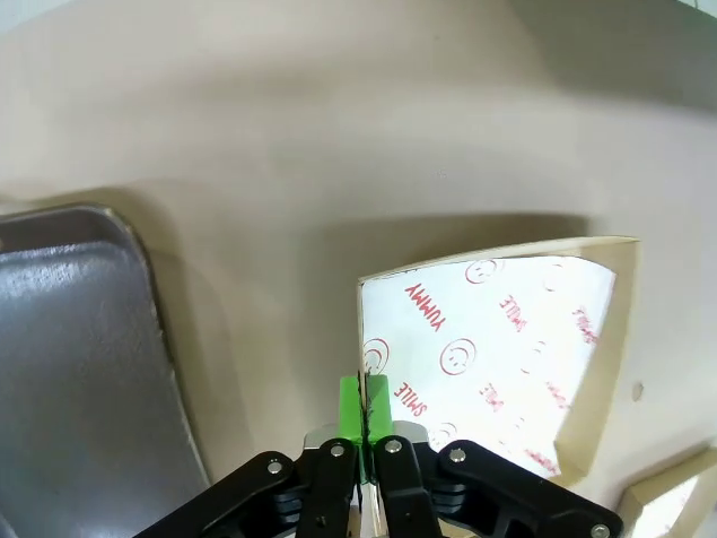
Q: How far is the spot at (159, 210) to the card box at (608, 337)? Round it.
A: 22 cm
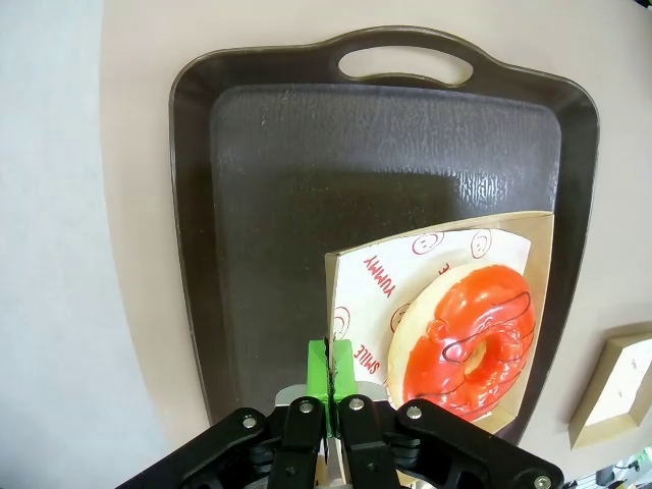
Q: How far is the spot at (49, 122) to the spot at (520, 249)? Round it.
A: 34 cm
